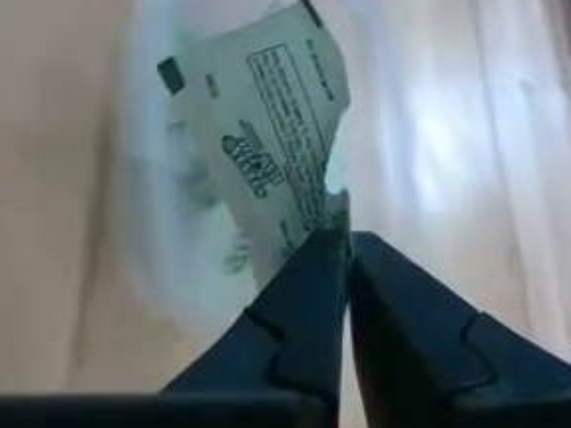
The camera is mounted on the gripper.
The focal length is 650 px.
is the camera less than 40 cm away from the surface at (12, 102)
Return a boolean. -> true
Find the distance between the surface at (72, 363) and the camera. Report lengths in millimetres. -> 182 mm
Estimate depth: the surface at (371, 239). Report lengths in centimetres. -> 10.2 cm
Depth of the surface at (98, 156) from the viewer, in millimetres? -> 203 mm
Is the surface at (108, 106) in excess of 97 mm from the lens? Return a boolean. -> true
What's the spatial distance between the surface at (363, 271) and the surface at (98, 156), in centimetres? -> 13.4 cm
